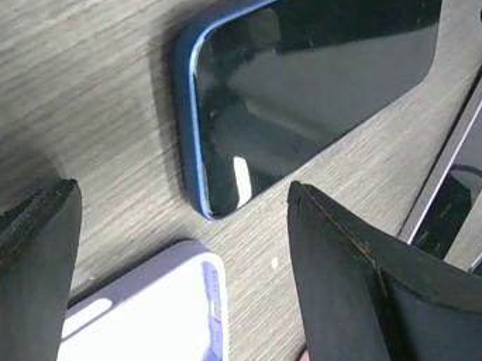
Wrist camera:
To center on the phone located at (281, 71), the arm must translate right.
